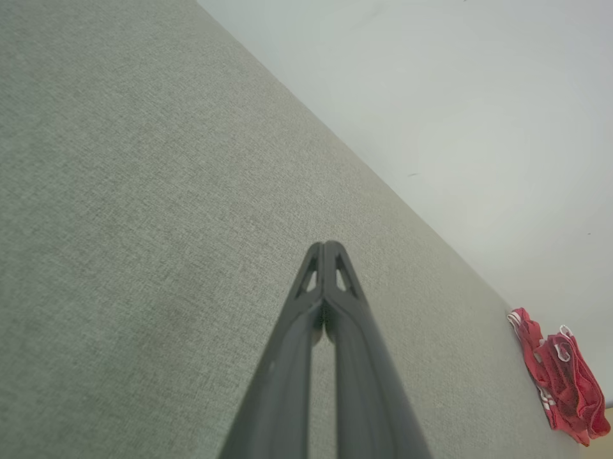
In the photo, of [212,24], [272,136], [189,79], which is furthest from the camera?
[212,24]

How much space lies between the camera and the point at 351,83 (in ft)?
1.812

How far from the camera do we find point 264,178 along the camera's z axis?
0.826ft

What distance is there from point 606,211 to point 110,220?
2.882 feet

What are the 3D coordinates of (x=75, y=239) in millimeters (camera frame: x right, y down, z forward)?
(-108, 5, 145)

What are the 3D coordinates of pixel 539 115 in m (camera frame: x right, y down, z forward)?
(0.423, -0.208, 0.530)

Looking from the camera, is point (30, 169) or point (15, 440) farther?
point (30, 169)

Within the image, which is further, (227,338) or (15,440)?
(227,338)

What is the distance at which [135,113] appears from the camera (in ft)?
0.667

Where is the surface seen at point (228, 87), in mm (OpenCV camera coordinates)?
(-73, -134, 295)

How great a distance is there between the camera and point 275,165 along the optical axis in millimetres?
271

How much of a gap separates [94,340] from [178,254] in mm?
58

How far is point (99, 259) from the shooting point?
14.7 centimetres

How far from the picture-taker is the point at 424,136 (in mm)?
585

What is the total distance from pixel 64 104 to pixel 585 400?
65.7cm

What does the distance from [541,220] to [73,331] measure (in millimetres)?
817

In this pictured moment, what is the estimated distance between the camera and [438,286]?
36.9 cm

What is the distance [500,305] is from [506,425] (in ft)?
0.871

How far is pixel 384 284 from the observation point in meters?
0.287

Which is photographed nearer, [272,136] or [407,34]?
[272,136]

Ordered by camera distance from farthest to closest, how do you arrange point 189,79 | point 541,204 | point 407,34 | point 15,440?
point 541,204, point 407,34, point 189,79, point 15,440

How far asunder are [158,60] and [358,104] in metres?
0.399

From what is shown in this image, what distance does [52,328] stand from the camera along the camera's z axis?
0.408ft
